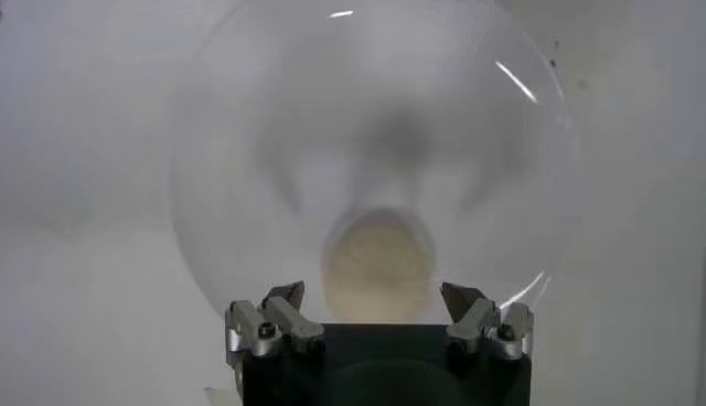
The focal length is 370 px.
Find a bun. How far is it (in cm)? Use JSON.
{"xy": [377, 266], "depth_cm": 28.9}
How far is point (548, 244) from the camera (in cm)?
30.8
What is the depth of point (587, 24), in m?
0.304
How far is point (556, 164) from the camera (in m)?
0.299
